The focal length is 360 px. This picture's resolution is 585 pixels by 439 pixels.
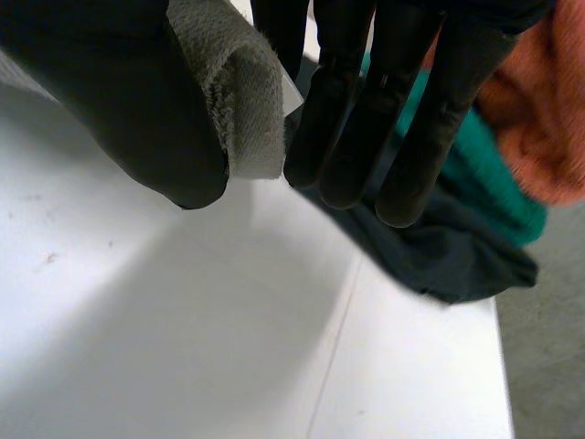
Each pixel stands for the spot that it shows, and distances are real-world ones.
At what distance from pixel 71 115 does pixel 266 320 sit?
0.161 metres

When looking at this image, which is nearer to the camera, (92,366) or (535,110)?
(92,366)

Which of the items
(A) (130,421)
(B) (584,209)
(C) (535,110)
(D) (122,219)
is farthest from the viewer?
(B) (584,209)

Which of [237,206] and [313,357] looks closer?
[313,357]

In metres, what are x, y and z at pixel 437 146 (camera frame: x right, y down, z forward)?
(0.047, -0.022, 0.114)

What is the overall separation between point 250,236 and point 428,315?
135mm

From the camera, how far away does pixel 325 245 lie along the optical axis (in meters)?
0.241

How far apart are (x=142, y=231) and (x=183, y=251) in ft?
0.074

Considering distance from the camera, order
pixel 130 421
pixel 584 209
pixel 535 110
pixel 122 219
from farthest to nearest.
pixel 584 209, pixel 535 110, pixel 122 219, pixel 130 421

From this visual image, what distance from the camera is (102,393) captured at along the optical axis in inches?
5.24

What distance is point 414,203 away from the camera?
0.376 feet

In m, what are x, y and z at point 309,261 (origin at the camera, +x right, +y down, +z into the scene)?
(0.012, 0.028, 0.225)

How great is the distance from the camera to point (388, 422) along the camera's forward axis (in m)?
0.182

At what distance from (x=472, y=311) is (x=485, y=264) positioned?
0.045 metres

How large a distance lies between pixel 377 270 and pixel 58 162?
0.666 ft

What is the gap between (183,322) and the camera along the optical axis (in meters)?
0.163

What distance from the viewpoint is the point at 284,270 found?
210mm

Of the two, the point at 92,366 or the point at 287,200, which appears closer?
the point at 92,366

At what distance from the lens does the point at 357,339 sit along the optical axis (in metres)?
0.205

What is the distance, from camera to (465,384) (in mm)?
224

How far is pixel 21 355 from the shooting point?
129 mm

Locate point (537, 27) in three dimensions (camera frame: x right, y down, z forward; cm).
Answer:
(12.4, -9.5, 17.9)

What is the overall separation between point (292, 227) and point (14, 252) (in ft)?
0.483
